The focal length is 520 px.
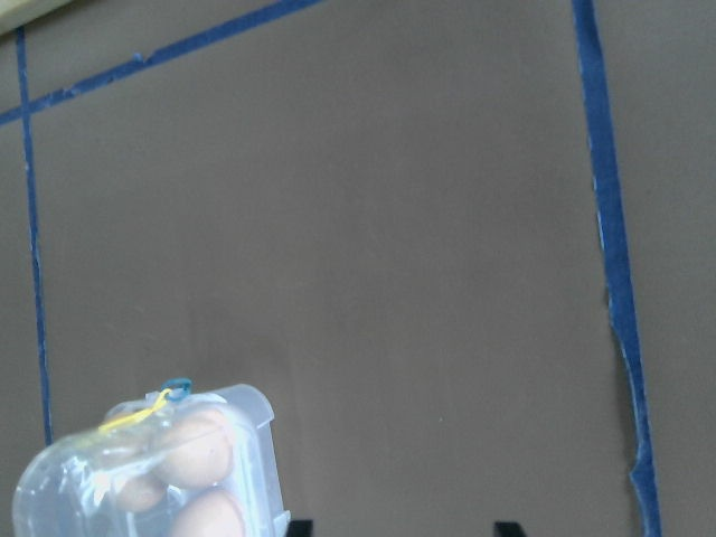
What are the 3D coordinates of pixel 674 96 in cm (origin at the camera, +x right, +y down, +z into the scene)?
(13.0, -7.0, 21.3)

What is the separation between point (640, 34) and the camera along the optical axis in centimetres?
21.8

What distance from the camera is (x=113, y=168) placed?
0.357 metres

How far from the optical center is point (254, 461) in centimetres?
28.3

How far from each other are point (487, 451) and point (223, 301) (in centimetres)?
17.4

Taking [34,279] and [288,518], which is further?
[34,279]

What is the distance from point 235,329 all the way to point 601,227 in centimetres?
20.8

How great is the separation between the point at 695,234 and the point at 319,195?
0.178m

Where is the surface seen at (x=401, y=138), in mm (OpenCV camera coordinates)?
(21, -66, 265)

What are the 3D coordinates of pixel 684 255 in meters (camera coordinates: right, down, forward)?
(0.133, -0.005, 0.212)

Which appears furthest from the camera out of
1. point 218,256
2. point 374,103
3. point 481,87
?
point 218,256

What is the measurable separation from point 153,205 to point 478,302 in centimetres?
22.1

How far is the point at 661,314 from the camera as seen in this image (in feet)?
0.706

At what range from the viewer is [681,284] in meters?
0.212

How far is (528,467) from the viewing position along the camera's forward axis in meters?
0.239

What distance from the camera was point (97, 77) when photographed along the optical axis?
0.363 metres

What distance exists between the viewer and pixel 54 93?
383 millimetres

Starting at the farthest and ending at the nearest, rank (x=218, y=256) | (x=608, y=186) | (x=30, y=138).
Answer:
(x=30, y=138) → (x=218, y=256) → (x=608, y=186)

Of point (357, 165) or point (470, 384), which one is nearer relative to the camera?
point (470, 384)

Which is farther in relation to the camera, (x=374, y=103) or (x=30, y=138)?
(x=30, y=138)

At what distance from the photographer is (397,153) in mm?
266

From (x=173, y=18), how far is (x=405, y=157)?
0.189m

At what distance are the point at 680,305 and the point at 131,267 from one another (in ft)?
1.046
